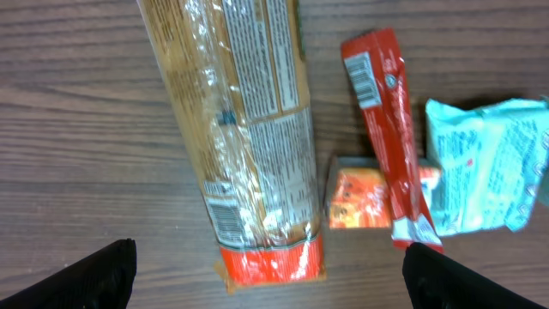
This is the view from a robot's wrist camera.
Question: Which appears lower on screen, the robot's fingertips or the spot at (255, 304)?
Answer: the spot at (255, 304)

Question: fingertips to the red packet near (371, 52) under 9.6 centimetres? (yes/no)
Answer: no

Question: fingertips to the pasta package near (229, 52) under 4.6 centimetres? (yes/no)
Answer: no

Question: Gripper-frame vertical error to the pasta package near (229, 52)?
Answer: up 5.9 centimetres

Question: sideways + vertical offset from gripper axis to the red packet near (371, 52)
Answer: right 5.7 centimetres, up 5.7 centimetres

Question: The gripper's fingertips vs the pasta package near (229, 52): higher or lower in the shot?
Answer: lower

